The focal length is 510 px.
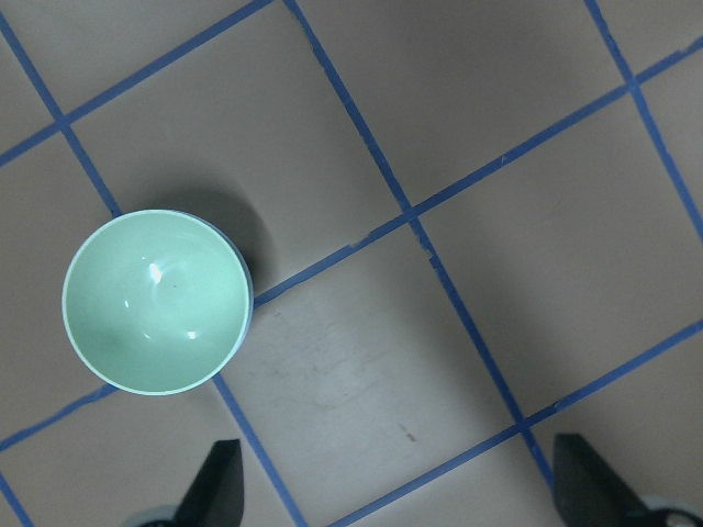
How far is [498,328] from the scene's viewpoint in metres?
0.489

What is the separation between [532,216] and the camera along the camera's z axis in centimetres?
46.8

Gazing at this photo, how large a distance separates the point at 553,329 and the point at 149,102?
42.6 cm

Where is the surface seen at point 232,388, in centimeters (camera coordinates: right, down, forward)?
(-12.3, 12.1, 49.2)

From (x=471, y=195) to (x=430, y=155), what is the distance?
0.174 feet

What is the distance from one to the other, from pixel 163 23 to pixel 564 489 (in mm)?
475

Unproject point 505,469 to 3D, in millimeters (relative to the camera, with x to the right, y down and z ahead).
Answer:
(140, 200, 494)

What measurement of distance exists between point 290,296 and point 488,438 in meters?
0.234

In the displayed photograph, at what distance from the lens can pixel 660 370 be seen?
487 mm

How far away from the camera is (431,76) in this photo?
45.5 cm

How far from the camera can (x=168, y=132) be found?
18.34 inches

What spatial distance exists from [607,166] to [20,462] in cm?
63.0

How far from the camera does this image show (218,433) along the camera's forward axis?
1.627 ft

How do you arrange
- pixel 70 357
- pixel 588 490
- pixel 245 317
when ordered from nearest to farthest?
1. pixel 588 490
2. pixel 245 317
3. pixel 70 357

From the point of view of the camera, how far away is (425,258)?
0.475 m

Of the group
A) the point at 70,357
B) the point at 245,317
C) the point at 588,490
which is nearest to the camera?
the point at 588,490

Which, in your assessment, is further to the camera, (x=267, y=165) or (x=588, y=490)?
(x=267, y=165)

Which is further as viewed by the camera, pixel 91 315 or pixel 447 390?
pixel 447 390

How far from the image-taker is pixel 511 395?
49.6 centimetres

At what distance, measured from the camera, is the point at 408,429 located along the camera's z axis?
49.2cm

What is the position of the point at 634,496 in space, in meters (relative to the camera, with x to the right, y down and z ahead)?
(0.058, 0.050, 0.108)

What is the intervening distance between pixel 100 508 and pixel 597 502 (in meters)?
0.535
